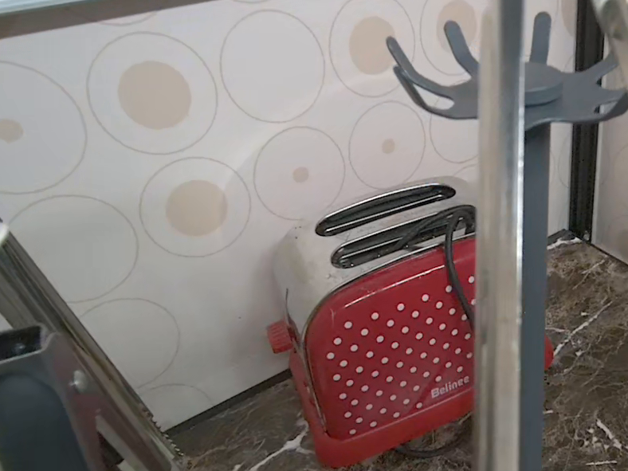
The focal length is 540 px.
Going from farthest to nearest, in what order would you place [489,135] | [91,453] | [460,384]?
1. [460,384]
2. [91,453]
3. [489,135]

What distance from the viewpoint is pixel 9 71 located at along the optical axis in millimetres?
534

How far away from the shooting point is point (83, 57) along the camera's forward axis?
0.545 meters

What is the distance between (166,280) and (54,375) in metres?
0.511

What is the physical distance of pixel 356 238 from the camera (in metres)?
0.526

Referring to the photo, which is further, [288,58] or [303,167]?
[303,167]

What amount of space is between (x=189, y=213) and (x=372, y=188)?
206 millimetres

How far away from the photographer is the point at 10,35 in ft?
1.722

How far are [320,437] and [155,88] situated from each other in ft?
1.131

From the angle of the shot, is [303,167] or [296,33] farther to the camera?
[303,167]

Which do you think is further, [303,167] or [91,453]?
[303,167]

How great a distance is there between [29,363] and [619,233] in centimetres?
82.6

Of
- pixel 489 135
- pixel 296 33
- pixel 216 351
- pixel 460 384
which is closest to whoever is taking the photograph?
pixel 489 135

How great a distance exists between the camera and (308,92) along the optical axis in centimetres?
61.5

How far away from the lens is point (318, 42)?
1.967 feet

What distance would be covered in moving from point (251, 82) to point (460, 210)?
24.7 cm

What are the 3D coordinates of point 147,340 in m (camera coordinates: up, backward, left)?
(-0.108, -0.663, 0.166)

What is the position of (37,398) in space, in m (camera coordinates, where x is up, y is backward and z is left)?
(-0.034, -0.143, 0.057)

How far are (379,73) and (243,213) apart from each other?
21.2 cm

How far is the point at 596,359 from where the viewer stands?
1.836 ft

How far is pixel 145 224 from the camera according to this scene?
0.616 m

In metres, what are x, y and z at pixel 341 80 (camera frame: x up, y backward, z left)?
(0.161, -0.623, -0.036)

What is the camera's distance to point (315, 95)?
24.39 inches
